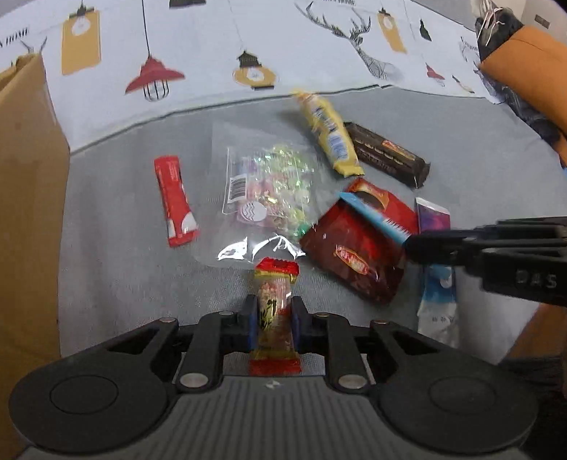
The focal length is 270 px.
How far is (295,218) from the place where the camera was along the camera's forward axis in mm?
206

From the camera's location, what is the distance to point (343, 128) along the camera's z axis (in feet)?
0.83

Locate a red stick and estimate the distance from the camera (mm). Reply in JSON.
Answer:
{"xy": [175, 202], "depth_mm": 201}

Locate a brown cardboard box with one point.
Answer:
(24, 198)

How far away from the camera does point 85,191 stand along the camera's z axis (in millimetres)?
200

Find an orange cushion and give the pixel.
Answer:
[532, 71]

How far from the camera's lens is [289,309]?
5.33 inches

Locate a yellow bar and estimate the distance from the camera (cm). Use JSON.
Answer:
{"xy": [327, 135], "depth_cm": 25.3}

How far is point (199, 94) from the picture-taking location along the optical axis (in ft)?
0.96

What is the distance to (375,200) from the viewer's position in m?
0.23

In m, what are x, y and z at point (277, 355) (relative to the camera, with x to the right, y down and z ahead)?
(-0.003, 0.061, 0.121)

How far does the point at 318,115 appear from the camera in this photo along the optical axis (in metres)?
0.26

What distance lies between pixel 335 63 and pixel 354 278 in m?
0.37

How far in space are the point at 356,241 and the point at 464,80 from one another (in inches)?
29.43

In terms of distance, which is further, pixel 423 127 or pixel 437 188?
pixel 423 127

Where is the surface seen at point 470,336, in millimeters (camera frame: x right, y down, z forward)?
(144, 80, 158)

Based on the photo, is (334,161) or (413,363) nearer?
(413,363)

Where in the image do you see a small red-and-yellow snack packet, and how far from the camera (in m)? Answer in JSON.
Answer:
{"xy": [275, 285], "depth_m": 0.145}

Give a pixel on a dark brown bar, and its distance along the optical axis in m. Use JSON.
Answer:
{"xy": [387, 155], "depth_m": 0.262}

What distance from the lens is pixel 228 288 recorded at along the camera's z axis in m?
0.17

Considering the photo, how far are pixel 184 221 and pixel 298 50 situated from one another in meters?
0.34

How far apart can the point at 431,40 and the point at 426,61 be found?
0.11 metres

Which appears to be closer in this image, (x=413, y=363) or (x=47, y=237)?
(x=413, y=363)
